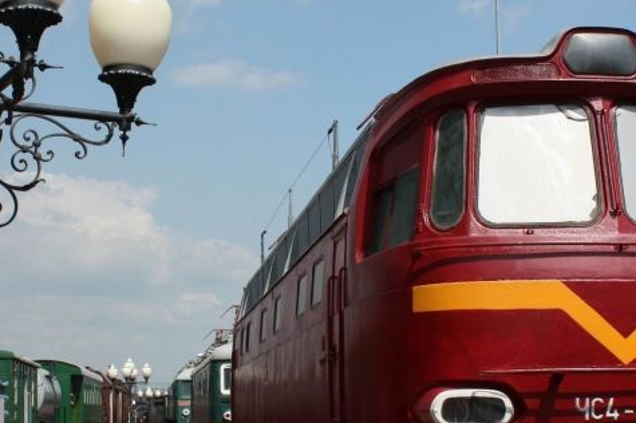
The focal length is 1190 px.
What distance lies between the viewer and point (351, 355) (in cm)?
862

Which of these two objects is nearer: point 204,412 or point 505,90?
point 505,90

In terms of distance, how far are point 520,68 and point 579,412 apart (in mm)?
2231

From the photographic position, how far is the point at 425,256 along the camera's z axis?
7.37 metres

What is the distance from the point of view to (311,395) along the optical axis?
1074 centimetres

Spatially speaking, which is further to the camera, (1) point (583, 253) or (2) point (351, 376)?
(2) point (351, 376)

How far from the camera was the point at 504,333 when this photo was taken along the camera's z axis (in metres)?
7.10

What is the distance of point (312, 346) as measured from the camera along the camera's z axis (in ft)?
35.3

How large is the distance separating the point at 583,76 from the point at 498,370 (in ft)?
6.64

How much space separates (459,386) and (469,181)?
51.4 inches

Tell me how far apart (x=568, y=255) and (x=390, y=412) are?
153 cm

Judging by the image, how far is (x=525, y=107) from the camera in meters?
7.76

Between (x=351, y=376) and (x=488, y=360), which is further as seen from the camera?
(x=351, y=376)

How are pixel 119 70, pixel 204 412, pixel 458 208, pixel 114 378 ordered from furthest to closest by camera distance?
pixel 114 378
pixel 204 412
pixel 458 208
pixel 119 70

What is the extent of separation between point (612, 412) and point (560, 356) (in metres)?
0.46

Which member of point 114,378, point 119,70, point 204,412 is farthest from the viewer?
point 114,378

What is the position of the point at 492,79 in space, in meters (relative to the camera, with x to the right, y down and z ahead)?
(1.12, -0.84, 7.68)

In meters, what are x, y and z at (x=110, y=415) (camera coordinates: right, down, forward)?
(-11.14, 10.96, 63.23)

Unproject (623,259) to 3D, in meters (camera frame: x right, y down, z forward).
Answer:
(1.86, 0.29, 7.23)

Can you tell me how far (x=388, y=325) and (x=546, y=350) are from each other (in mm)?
1103

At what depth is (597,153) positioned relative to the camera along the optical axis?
7.64 m

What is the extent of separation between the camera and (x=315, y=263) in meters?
10.9

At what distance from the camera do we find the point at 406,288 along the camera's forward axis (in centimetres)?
749
